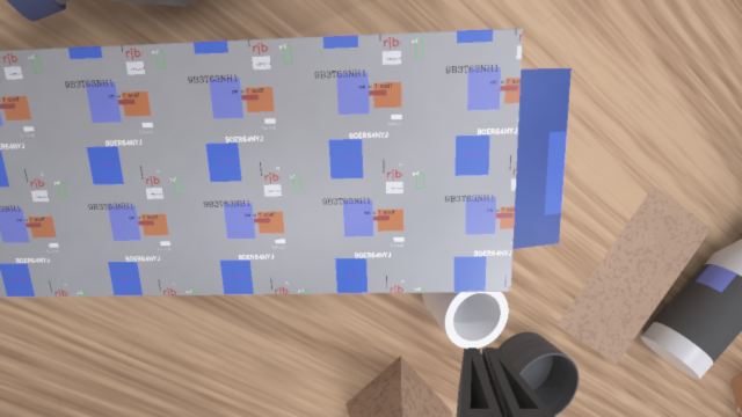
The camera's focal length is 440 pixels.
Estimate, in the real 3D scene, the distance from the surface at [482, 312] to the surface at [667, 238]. 16.5cm.
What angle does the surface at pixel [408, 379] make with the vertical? 21 deg.
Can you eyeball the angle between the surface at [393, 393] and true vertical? 0 deg.
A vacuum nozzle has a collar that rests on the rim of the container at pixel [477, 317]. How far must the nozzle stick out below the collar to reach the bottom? 3.5cm.
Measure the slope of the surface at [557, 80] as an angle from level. 0 deg.
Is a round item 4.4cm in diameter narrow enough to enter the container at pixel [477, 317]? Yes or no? No.
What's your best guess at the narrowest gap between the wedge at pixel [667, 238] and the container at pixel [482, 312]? 8.0cm.
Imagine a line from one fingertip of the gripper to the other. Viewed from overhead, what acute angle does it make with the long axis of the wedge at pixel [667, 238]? 56 deg.
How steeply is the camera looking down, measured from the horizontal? 70 deg.
